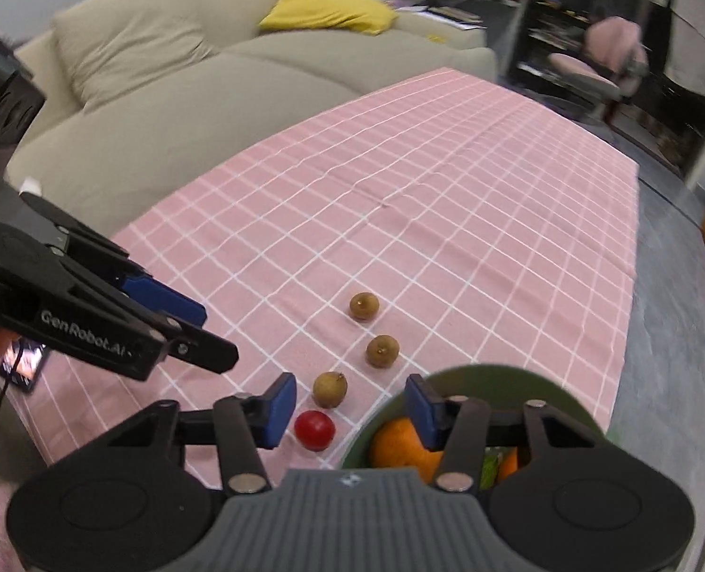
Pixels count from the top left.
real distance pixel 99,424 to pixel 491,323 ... 38.0 centimeters
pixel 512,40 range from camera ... 190.3 centimeters
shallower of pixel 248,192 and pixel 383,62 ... pixel 248,192
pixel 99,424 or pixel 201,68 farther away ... pixel 201,68
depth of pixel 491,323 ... 33.0 centimeters
